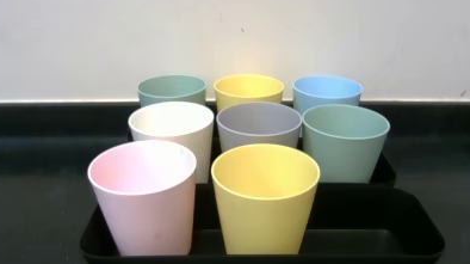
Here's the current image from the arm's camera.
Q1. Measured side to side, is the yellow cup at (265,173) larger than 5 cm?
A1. yes

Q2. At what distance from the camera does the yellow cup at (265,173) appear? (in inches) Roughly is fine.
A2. Roughly 12 in from the viewpoint.

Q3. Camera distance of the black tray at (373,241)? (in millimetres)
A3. Roughly 339 mm from the viewpoint.

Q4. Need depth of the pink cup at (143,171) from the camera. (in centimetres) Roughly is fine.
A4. Roughly 31 cm.

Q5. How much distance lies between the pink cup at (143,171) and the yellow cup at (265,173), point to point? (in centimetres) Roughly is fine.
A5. Straight line: 10 cm.

